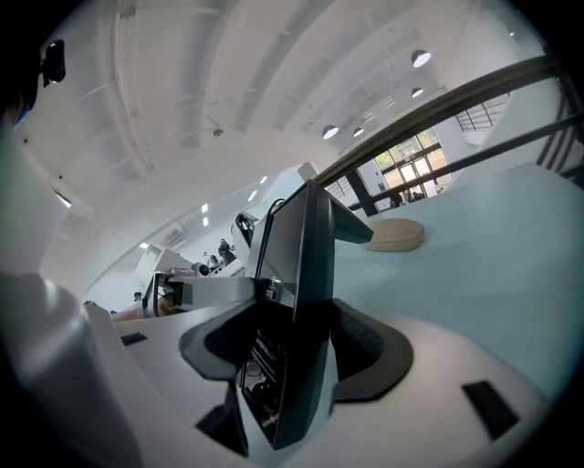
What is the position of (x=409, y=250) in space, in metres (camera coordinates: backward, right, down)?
(-0.236, 0.239, 0.037)

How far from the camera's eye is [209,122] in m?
2.183

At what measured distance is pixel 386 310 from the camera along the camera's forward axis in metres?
0.171

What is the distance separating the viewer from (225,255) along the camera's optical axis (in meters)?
3.225

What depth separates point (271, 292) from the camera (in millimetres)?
107

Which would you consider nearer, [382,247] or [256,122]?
[382,247]

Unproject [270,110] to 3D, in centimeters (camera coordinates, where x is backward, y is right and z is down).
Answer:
(-299.6, -63.3, -334.7)

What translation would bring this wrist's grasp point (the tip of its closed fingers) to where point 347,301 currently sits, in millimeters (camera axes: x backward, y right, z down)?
(-134, 110, 79)

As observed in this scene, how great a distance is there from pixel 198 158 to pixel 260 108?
6.587 feet

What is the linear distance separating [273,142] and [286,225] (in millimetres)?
4790

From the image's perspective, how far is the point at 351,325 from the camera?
0.071 meters

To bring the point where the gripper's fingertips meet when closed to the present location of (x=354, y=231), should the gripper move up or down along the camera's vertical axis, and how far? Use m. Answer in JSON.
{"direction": "up", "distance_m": 0.054}

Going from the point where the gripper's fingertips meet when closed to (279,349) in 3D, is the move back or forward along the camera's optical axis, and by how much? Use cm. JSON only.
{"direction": "back", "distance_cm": 1.9}

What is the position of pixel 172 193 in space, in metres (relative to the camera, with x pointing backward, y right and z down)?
(-2.271, -2.521, -0.827)

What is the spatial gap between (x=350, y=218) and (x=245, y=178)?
363.9cm

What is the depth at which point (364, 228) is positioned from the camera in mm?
145

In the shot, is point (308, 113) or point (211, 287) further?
point (308, 113)

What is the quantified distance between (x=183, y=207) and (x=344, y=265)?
3208 millimetres

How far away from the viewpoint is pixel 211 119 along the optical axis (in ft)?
7.384

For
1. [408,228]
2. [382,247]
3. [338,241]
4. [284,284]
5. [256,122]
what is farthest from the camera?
[256,122]

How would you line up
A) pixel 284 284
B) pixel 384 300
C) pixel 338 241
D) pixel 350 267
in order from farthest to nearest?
1. pixel 338 241
2. pixel 350 267
3. pixel 384 300
4. pixel 284 284

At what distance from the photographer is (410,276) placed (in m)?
0.190

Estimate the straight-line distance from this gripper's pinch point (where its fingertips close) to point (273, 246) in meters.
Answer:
0.045

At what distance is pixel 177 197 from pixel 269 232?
332.8 cm

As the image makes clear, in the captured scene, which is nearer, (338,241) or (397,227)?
(397,227)

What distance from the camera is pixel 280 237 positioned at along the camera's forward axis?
11.8 cm
